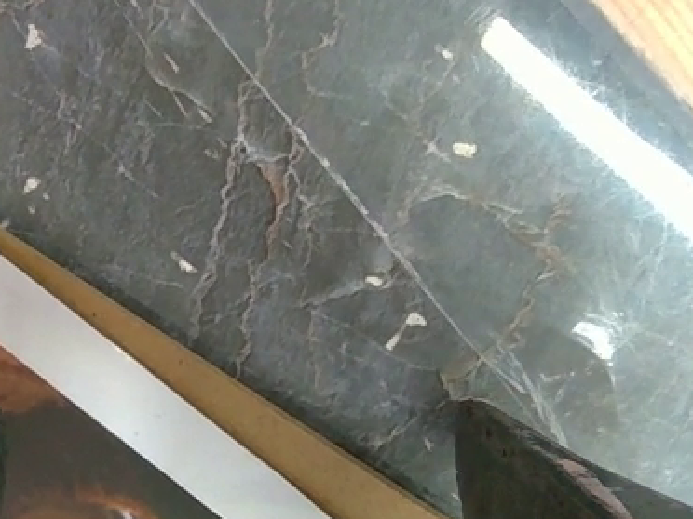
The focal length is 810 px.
Query: At what distance from the camera does the spot at <546, 205> appear in millimeters? Roughly is fine.
Result: 141 mm
Query: At what distance from the camera does the spot at <298, 413> appear in millimeters? Roughly is fine.
Result: 155 mm
Query: At what distance from the camera does the spot at <334, 146> appear in millimeters? Roughly is fine.
Result: 141 mm
Query: At what distance from the camera does the spot at <434, 162> appear in millimeters? Roughly is fine.
Result: 141 mm
Query: At what distance from the camera does the spot at <15, 233> appear in millimeters? Roughly is fine.
Result: 149 mm
Query: At what distance from the camera does the spot at <339, 322> appear in millimeters? Roughly is fine.
Result: 150 mm
